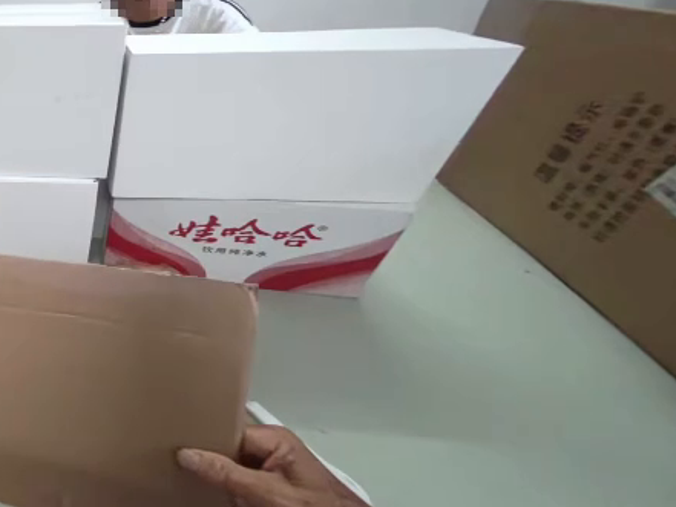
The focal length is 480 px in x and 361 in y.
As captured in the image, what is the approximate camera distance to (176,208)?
24.45 inches

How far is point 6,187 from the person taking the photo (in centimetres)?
50.7

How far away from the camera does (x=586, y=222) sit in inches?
38.28

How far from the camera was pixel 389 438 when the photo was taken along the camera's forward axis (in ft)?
2.203

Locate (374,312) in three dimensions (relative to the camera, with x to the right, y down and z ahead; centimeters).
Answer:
(4.1, 10.1, 79.8)

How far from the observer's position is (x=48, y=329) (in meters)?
0.342

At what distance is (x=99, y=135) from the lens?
1.645 ft

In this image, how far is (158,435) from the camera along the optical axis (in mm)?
363

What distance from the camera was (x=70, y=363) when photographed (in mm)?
346

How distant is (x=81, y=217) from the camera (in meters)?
0.572
